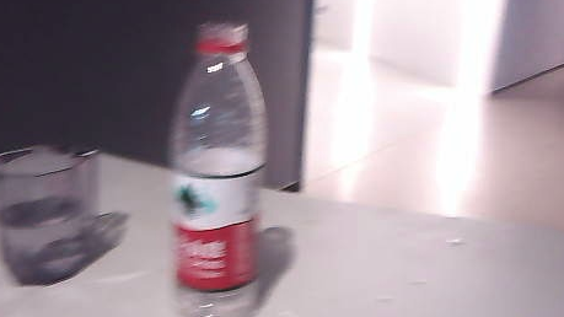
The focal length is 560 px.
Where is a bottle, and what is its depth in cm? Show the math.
Location: (216, 157)
Edge pixels: (173, 177), (261, 177)
Apparent size = 261 - 173 = 88 px
Physical size ≈ 6.2 cm
Distance = focal length · physical size / apparent size = 560 · 6.2 / 88 = 39.5 cm
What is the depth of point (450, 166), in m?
3.44
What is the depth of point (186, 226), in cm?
39.8
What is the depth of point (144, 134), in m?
1.85
